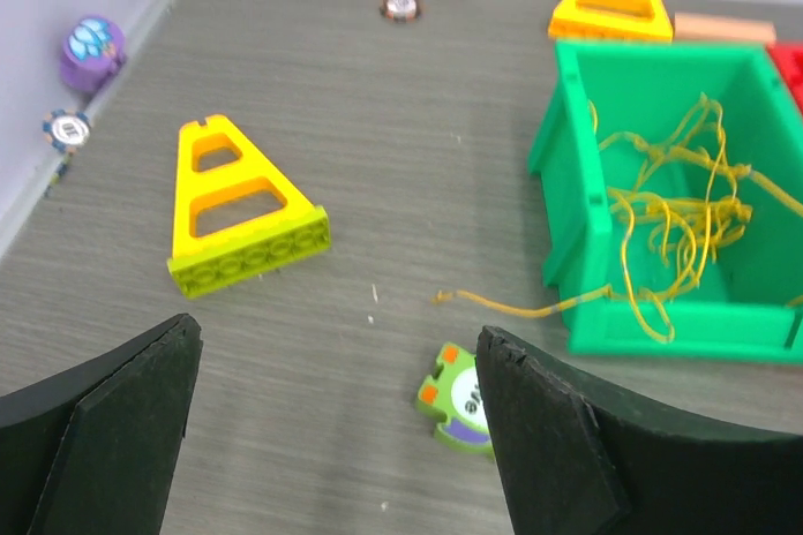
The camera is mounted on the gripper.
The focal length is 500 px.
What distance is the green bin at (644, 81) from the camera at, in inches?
11.9
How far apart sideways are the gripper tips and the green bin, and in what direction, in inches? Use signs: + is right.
+7.3
